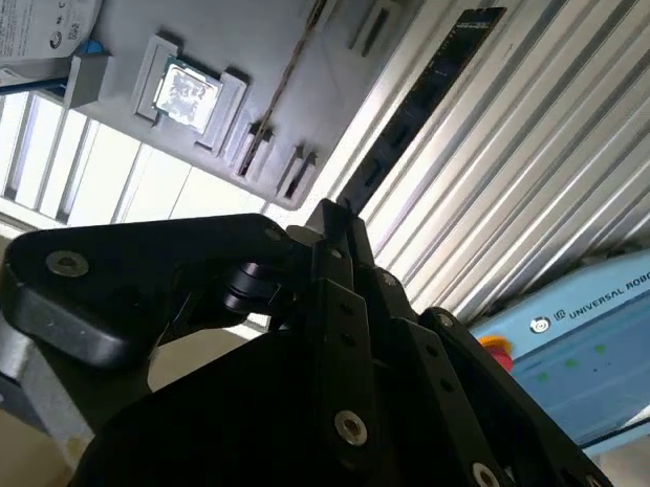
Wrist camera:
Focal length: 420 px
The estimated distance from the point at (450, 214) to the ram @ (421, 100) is 20.9 cm.
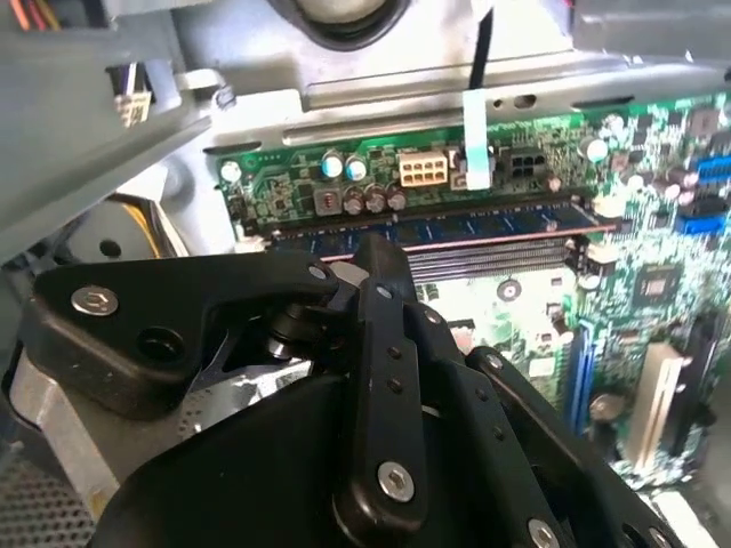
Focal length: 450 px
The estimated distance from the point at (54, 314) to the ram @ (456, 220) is 14.7 cm.
